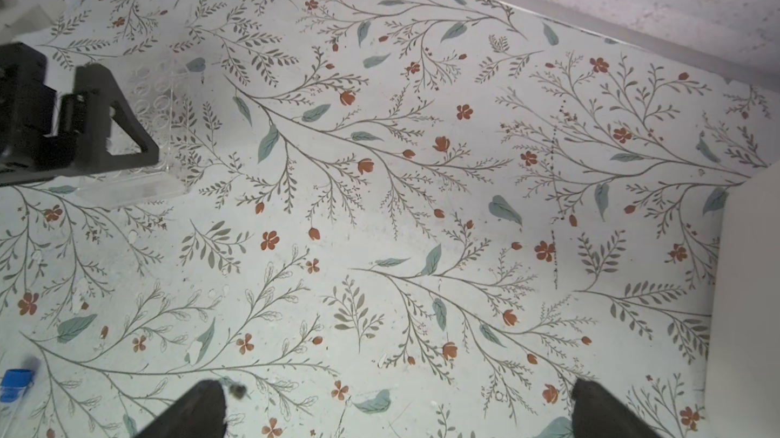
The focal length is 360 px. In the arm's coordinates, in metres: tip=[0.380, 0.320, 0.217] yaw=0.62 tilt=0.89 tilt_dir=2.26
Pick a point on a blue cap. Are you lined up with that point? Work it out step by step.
Blue cap: pixel (15, 381)
Spot straight below the gripper: (417, 377)
Error right in the image ≈ -0.305 m
Error up in the image ≈ -0.001 m
Image right, in the arm's axes = (cos(yaw), sin(yaw)) = (cos(0.62), sin(0.62)) = (0.814, 0.581)
Image up, in the arm's axes = (-sin(yaw), cos(yaw)) = (-0.581, 0.814)
Move = error right × image right + error up × image up = -0.305 × (0.814, 0.581) + (-0.001) × (-0.581, 0.814) = (-0.248, -0.178) m
Target = tip + move = (0.380, 0.320) + (-0.248, -0.178) = (0.132, 0.142) m
Distance to move = √((-0.248)² + (-0.178)²) = 0.305 m
Lined up (within 0.02 m)? 0.305 ≥ 0.02, so no
